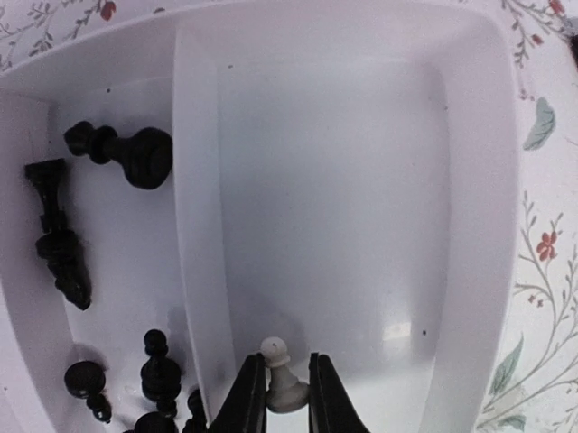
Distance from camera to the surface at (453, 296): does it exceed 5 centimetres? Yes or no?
Yes

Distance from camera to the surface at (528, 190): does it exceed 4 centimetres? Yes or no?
Yes

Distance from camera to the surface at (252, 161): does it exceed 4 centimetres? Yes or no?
Yes

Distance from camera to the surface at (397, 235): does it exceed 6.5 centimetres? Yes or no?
Yes

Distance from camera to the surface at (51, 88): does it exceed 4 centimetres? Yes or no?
Yes

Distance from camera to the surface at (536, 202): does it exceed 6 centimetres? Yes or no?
Yes

